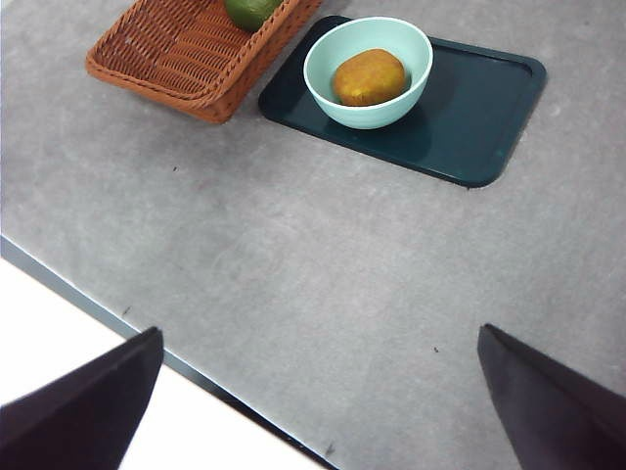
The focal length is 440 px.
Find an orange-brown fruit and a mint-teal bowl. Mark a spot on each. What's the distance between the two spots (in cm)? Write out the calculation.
Orange-brown fruit: at (370, 77), depth ≈ 42.2 cm
Mint-teal bowl: at (413, 48), depth ≈ 42.7 cm
Gap in the image plane ≈ 5.1 cm
Depth gap = 42.7 - 42.2 = 0.5 cm
Total distance = sqrt(gap in the image plane^2 + depth gap^2) = sqrt(5.1^2 + 0.5^2) = 5.1 cm
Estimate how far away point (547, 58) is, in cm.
45.0
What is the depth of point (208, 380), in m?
0.361
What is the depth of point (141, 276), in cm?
41.6
